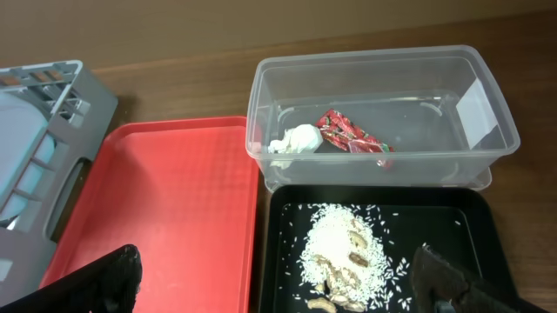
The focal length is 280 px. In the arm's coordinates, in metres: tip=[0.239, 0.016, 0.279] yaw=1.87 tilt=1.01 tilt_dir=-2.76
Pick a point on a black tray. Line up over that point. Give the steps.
Black tray: at (430, 208)
Spot straight below the gripper: below the picture
Gap right in the picture ≈ 0.175 m
Gap up in the picture ≈ 0.127 m
Picture right, in the arm's axes = (cos(yaw), sin(yaw)) = (cos(1.87), sin(1.87)) = (-0.295, 0.956)
Picture up, in the arm's axes = (-sin(yaw), cos(yaw)) = (-0.956, -0.295)
Move = gap right × picture right + gap up × picture up = 0.175 × (-0.295, 0.956) + 0.127 × (-0.956, -0.295) = (-0.173, 0.130) m
Target = tip + move = (0.239, 0.016) + (-0.173, 0.130) = (0.066, 0.146) m
Distance to move = √((-0.173)² + 0.130²) = 0.216 m
Lined up already (within 0.02 m)? 0.216 ≥ 0.02, so no
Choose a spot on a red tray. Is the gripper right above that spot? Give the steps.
Red tray: at (167, 201)
Spot straight below the gripper: below the picture
Gap right in the picture ≈ -0.209 m
Gap up in the picture ≈ 0.157 m
Picture right, in the arm's axes = (cos(yaw), sin(yaw)) = (cos(1.87), sin(1.87)) = (-0.295, 0.956)
Picture up, in the arm's axes = (-sin(yaw), cos(yaw)) = (-0.956, -0.295)
Move = gap right × picture right + gap up × picture up = -0.209 × (-0.295, 0.956) + 0.157 × (-0.956, -0.295) = (-0.088, -0.246) m
Target = tip + move = (0.239, 0.016) + (-0.088, -0.246) = (0.151, -0.230) m
Distance to move = √((-0.088)² + (-0.246)²) = 0.261 m
Lined up (within 0.02 m)? 0.261 ≥ 0.02, so no
